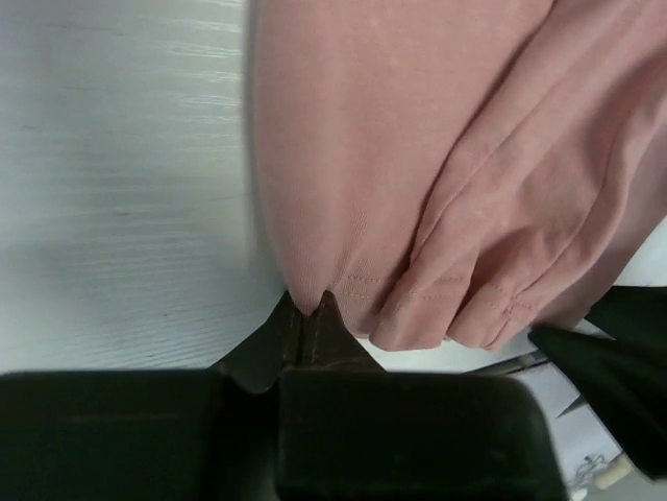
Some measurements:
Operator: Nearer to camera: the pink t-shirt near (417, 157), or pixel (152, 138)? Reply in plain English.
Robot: Of the pink t-shirt near (417, 157) and pixel (152, 138), the one in front from the camera's view is pixel (152, 138).
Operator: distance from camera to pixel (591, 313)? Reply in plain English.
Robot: Pixel (591, 313) has a depth from the camera of 22.5 centimetres.
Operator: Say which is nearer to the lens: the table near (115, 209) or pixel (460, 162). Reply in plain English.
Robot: Depth-wise, of the table near (115, 209) and pixel (460, 162), the nearer is the table near (115, 209).
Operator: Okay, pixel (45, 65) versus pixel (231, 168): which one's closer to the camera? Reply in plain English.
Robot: Of pixel (45, 65) and pixel (231, 168), nearest the camera position is pixel (45, 65).
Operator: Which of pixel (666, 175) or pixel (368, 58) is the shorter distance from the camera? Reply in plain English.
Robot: Looking at pixel (666, 175) and pixel (368, 58), what sits nearer the lens is pixel (368, 58).
